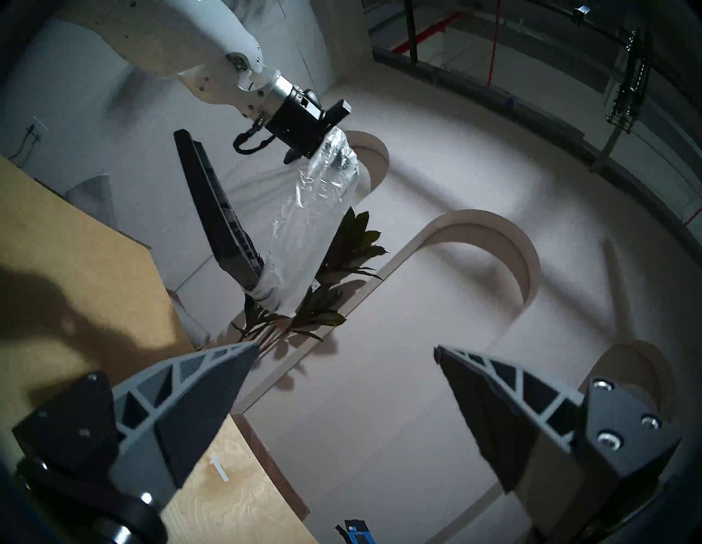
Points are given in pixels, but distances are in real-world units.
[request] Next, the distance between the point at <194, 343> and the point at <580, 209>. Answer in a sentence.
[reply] As the crow flies, the point at <194, 343> to the point at <580, 209> is 2.80 m.
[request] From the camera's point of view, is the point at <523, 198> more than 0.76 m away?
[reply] yes
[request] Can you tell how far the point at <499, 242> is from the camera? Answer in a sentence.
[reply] The point at <499, 242> has a depth from the camera of 1.79 m.
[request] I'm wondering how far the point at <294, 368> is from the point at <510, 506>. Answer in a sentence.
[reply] The distance of the point at <510, 506> from the point at <294, 368> is about 1.59 m.
